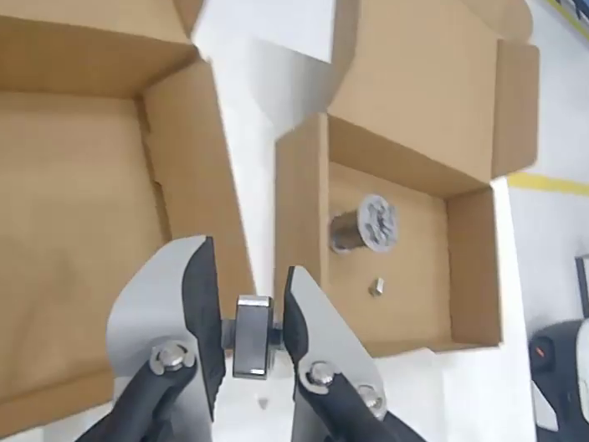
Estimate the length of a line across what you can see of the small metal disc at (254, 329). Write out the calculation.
Physical size ≈ 2.6 cm
Edges: (252, 379), (256, 296)
Apparent size = √((256 − 252)² + (379 − 296)²) = 83 px
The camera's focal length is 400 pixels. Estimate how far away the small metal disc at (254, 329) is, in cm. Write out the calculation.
Distance = focal length × physical size / apparent size = 400 × 2.6 / 83 = 12.5 cm
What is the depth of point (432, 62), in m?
0.439
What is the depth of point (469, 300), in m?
0.527
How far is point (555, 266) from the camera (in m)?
2.483
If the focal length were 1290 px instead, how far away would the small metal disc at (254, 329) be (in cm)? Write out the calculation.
Distance = focal length × physical size / apparent size = 1290 × 2.6 / 83 = 40.4 cm
